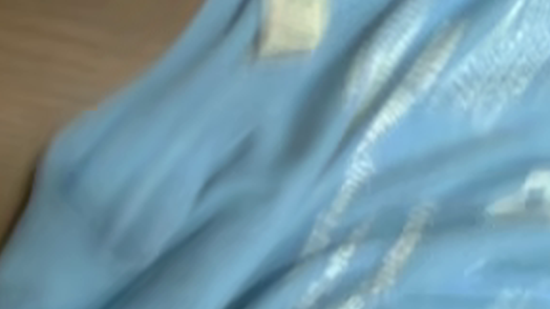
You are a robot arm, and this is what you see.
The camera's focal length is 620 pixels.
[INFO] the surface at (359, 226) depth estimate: 0.27 m
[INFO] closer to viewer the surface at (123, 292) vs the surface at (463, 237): The surface at (123, 292)
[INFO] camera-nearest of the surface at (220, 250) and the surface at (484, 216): The surface at (220, 250)
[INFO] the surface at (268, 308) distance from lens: 0.25 m
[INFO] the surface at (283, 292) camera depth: 0.25 m
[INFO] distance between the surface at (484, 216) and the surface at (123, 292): 0.17 m
